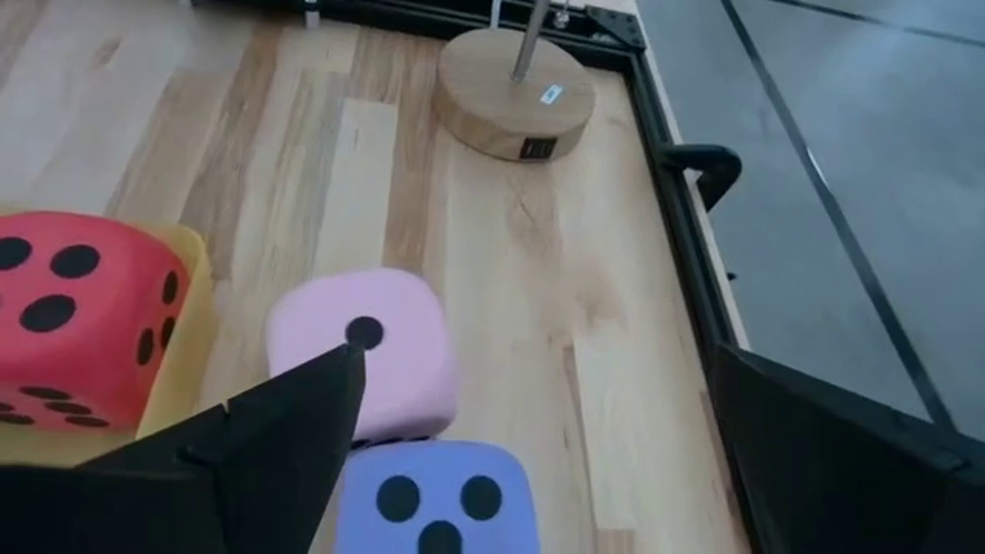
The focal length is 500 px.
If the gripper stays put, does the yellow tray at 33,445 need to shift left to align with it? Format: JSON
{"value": false}

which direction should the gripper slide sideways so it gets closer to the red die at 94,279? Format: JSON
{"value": "left"}

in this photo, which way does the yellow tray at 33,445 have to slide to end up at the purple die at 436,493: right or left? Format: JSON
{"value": "right"}

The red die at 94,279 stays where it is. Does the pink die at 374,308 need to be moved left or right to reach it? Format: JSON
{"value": "left"}

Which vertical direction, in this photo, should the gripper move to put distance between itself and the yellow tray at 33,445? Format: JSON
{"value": "up"}

